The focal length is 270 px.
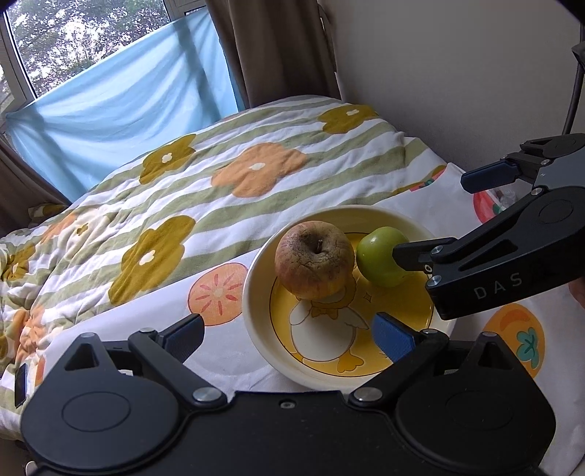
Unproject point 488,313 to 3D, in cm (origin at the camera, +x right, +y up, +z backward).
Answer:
(19.9, -5.9, -21.3)

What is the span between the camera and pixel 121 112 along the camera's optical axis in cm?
110.0

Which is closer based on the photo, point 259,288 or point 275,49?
point 259,288

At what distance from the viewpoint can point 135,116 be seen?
3.779ft

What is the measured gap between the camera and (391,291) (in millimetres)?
250

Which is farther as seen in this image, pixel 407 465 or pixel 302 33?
pixel 302 33

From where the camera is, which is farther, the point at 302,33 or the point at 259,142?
the point at 302,33

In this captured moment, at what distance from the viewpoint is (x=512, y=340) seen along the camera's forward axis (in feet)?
0.614

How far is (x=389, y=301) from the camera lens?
244 millimetres

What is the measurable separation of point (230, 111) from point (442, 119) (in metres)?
1.106

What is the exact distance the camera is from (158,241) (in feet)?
2.194

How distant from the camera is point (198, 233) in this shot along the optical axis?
2.106 feet

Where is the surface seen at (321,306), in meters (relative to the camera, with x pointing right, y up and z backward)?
(0.033, -0.050, -0.259)

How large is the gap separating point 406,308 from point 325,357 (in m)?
0.088

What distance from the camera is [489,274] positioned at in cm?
8.1

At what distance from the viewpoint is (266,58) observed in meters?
1.074

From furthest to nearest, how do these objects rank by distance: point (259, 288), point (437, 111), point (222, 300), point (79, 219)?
point (79, 219), point (437, 111), point (222, 300), point (259, 288)

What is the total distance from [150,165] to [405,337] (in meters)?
1.160

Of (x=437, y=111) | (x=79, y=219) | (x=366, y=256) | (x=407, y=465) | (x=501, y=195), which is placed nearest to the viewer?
(x=407, y=465)

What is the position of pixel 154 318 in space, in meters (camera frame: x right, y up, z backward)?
(-0.162, -0.078, -0.299)

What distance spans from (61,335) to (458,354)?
497 millimetres

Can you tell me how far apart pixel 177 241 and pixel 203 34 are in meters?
1.153

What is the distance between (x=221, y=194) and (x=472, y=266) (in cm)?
71.3
